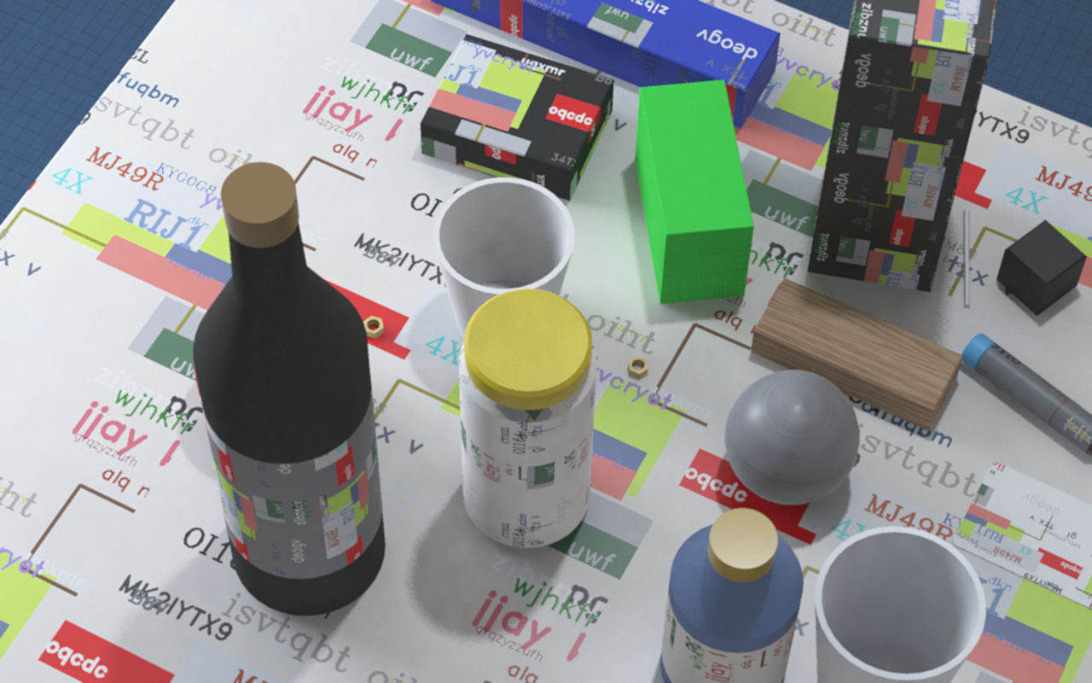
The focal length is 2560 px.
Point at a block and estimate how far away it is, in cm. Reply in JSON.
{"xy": [693, 192], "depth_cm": 130.9}
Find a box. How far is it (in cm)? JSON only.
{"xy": [517, 116], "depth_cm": 137.8}
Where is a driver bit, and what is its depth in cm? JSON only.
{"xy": [967, 258], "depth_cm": 136.4}
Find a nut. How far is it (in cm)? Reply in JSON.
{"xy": [635, 362], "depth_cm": 132.7}
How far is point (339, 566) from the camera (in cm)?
121.6
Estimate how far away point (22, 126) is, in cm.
224.6
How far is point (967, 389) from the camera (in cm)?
132.3
